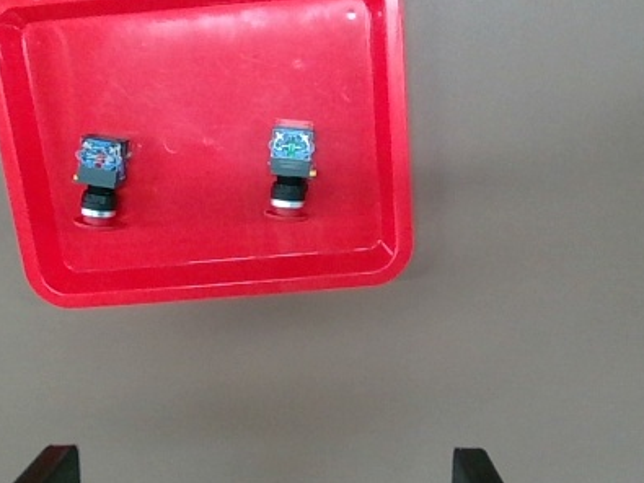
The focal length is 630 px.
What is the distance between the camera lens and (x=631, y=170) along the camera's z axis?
21.70 inches

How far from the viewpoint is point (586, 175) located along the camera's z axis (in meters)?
0.55

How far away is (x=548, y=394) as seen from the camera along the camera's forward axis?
2.003 feet

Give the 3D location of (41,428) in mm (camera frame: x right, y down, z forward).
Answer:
(-273, 181, 611)

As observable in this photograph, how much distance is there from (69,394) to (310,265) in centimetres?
26.7

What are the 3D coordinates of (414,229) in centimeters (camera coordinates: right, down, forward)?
(8.2, -1.1, 56.2)

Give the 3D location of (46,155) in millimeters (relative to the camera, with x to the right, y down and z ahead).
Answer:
(-237, -74, 534)

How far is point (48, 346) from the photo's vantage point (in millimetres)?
586

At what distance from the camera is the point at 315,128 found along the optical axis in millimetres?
534

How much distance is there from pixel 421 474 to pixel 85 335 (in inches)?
13.86

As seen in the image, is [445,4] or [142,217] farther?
[142,217]

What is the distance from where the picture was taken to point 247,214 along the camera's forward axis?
1.815 feet

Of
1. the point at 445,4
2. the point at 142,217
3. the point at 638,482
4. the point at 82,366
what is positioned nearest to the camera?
the point at 445,4

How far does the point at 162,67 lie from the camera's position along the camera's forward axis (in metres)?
0.52

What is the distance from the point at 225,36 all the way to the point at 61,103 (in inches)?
5.93

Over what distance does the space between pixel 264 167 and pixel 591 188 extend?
285 millimetres

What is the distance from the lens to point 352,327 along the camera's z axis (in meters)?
0.59

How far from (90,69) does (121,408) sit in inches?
12.46

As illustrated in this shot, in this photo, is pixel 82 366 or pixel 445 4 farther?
pixel 82 366

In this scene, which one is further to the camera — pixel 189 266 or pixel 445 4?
pixel 189 266

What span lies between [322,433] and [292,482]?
63 millimetres

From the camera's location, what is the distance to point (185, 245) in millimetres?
560

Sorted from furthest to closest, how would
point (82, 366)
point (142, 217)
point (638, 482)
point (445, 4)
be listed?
point (638, 482) > point (82, 366) > point (142, 217) > point (445, 4)
